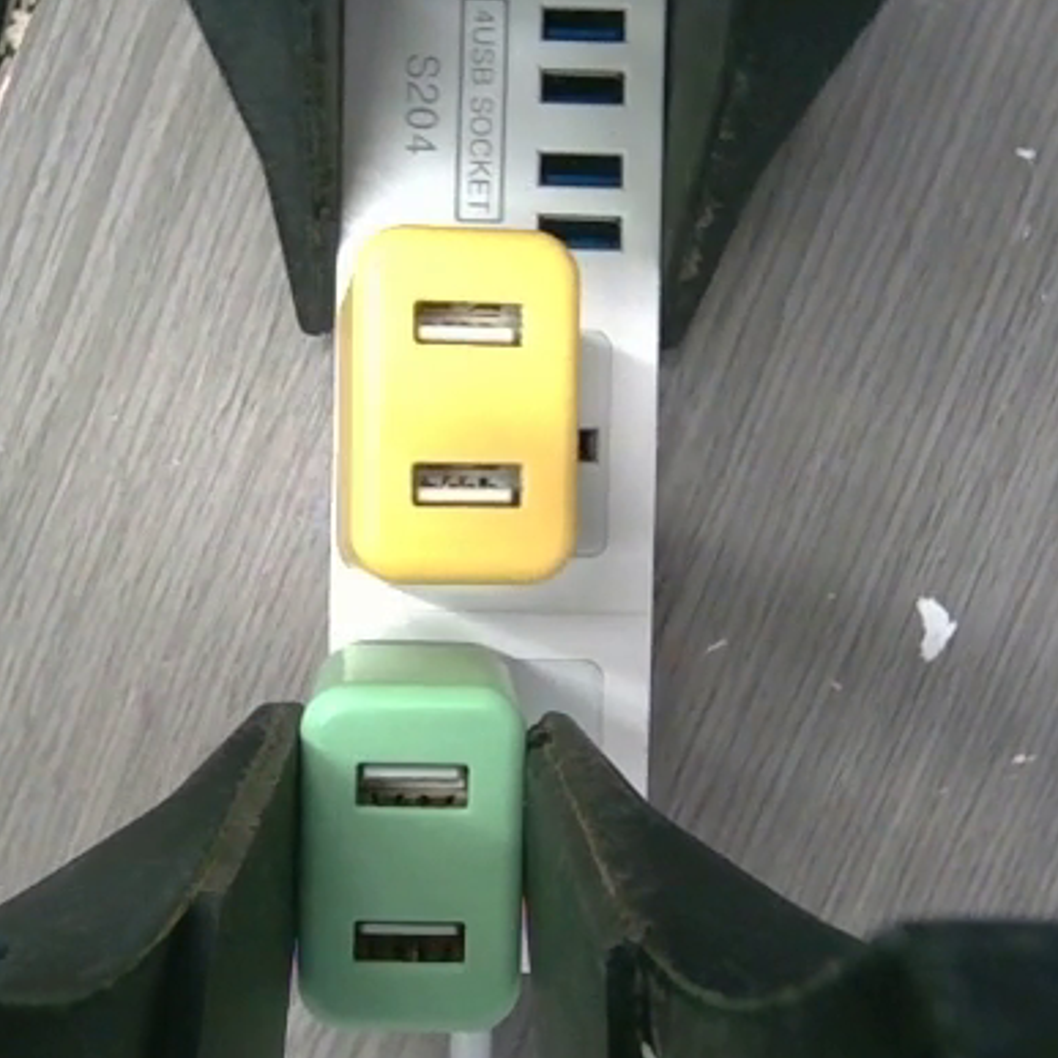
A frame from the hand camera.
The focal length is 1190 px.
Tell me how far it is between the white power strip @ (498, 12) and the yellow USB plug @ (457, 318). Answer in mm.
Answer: 71
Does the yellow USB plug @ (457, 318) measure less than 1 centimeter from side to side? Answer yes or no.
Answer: No.
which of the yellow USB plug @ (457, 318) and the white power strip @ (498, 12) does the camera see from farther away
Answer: white power strip
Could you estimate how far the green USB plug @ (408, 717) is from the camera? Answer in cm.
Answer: 13.0
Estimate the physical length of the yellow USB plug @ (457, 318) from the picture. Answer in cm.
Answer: 3.9
